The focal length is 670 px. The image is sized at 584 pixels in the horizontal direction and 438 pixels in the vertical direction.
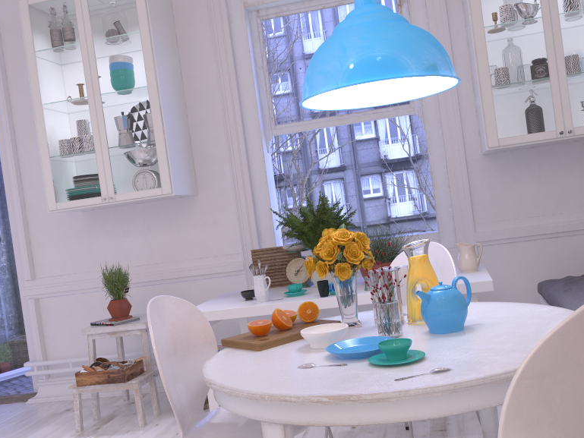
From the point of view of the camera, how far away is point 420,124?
288 inches

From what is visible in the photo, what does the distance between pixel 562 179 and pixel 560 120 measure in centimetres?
50

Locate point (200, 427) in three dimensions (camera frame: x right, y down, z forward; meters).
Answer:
(-0.28, 0.63, 2.05)

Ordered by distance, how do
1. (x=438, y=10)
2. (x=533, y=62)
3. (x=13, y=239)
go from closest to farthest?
1. (x=533, y=62)
2. (x=438, y=10)
3. (x=13, y=239)

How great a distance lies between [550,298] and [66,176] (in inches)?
112

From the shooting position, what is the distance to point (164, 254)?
4433mm

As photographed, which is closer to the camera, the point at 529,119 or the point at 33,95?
the point at 529,119

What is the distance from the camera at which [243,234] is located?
4.30 metres

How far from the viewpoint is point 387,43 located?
6.95 feet

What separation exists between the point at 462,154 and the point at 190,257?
72.3 inches

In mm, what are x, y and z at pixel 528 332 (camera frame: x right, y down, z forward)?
(649, 311, 1822)

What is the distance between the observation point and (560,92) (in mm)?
3490

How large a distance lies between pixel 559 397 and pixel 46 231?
13.6 ft

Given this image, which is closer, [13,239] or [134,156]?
[134,156]

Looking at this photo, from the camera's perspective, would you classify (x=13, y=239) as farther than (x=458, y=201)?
Yes

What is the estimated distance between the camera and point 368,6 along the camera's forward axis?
7.49 feet

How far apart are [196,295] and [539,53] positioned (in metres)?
2.53

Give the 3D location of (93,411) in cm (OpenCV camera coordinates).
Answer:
(-114, 112, 394)

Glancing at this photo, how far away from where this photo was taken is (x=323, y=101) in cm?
255

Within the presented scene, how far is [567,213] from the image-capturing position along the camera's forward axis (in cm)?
387

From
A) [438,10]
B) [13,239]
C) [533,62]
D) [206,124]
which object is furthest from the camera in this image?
[13,239]

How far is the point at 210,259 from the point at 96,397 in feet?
3.51

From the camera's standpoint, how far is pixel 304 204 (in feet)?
25.0
